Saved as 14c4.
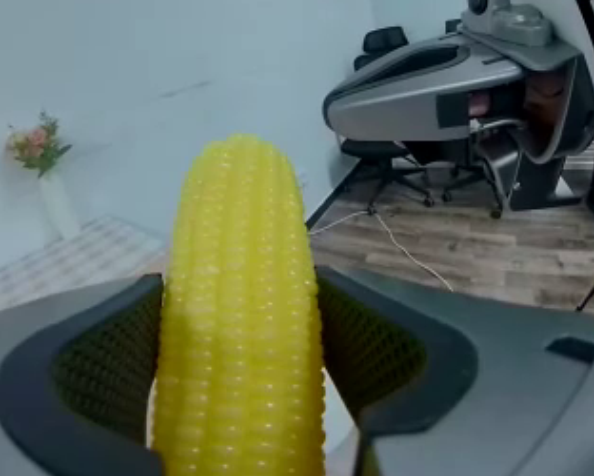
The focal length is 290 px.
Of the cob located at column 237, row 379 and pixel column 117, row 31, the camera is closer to the cob located at column 237, row 379.
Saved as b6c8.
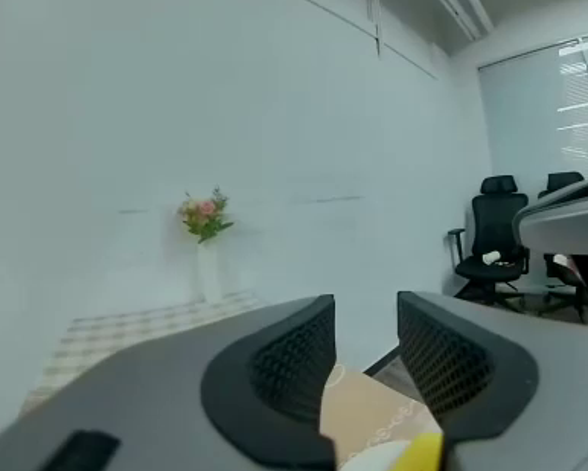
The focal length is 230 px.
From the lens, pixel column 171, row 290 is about 75 cm away.
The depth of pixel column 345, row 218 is 108 cm.
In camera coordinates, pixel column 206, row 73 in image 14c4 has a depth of 96 cm.
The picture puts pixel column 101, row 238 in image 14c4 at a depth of 66 cm.
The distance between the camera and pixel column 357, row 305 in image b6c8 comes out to 116 cm.
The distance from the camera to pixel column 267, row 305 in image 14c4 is 9 cm.
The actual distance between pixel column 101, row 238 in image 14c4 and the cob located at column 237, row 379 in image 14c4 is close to 76 cm.
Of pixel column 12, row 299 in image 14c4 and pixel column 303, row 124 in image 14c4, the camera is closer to pixel column 12, row 299 in image 14c4.
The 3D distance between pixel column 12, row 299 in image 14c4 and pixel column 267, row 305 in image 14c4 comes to 70 cm.
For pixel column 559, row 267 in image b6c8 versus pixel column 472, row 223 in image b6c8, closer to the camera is pixel column 559, row 267 in image b6c8.
